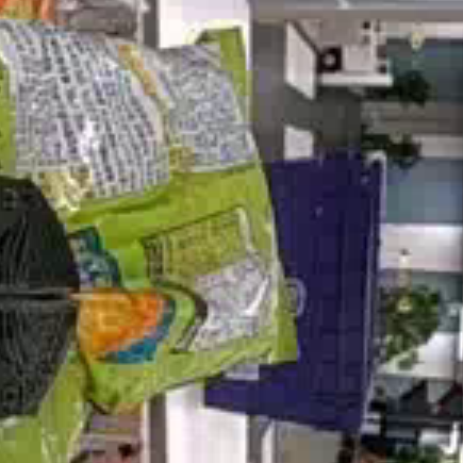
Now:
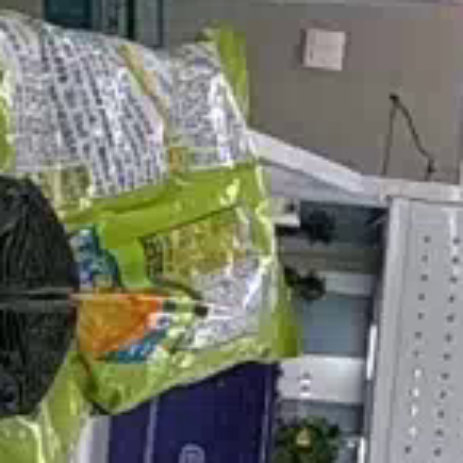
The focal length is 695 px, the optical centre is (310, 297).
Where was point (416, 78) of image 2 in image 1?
out of view
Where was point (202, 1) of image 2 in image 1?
out of view
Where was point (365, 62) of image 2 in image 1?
out of view
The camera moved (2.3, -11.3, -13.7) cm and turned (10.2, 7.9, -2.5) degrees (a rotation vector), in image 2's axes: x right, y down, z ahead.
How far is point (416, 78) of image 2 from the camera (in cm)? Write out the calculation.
Match in image 1: out of view, so can't triangulate
Estimated depth ~ 221.1 cm
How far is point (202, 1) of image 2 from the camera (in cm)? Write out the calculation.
Match in image 1: out of view, so can't triangulate
Estimated depth ~ 223.3 cm
